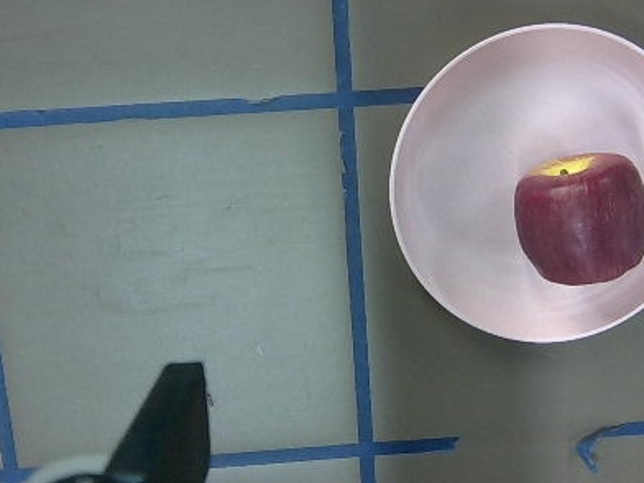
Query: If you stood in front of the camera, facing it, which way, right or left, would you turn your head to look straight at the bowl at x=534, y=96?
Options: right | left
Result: left
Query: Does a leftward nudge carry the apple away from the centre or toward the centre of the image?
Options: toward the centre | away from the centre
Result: toward the centre
